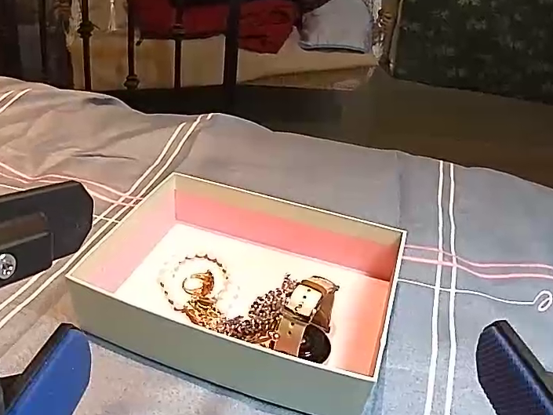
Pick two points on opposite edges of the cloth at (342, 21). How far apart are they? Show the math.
Actual size ≈ 24.8 cm
Edges: (301, 20), (372, 23)
Size in pixels = √((372 − 301)² + (23 − 20)²) = 71 px
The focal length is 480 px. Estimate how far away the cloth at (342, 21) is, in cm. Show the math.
Distance = focal length × actual size ÷ size in pixels = 480 × 24.8 ÷ 71 = 167.7 cm
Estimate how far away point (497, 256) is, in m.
0.412
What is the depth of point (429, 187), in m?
0.511
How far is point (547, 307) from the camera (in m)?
0.351
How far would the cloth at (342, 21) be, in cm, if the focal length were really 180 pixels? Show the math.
Distance = focal length × actual size ÷ size in pixels = 180 × 24.8 ÷ 71 = 62.9 cm
